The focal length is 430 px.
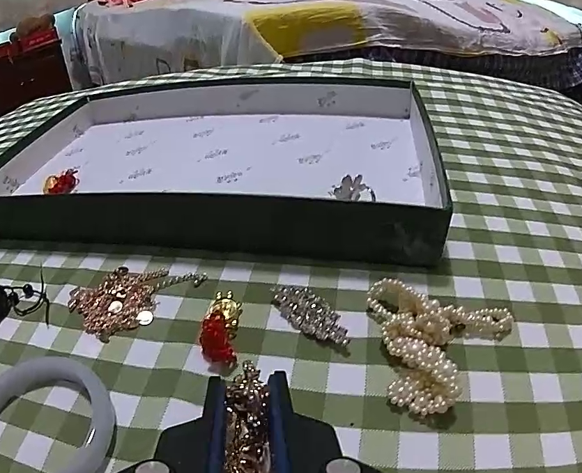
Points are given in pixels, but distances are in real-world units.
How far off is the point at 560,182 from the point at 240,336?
0.266 meters

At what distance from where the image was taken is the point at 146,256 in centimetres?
22.4

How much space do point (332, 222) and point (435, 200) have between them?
6.5 cm

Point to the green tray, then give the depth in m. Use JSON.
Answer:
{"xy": [203, 225], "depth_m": 0.215}

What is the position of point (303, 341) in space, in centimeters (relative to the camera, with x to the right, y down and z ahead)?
(0.6, 4.3, 17.4)

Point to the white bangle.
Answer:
[43,437]

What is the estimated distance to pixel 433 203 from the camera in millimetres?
229

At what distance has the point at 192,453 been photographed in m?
0.075

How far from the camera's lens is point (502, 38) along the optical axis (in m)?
0.899

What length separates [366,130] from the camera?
0.343 m

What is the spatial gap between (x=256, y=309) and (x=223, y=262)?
39 millimetres

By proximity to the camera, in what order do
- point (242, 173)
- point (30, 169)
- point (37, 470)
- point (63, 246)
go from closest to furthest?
point (37, 470), point (63, 246), point (242, 173), point (30, 169)

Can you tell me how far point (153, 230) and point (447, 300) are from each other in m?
0.154

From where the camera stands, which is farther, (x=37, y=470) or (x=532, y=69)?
(x=532, y=69)

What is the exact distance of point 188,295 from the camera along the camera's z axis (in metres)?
0.199

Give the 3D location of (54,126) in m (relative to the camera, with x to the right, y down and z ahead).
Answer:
(-0.222, -0.112, 0.357)

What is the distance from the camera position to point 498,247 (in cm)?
21.9

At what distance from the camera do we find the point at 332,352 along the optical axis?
6.60 inches

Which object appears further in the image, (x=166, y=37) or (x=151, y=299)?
(x=166, y=37)
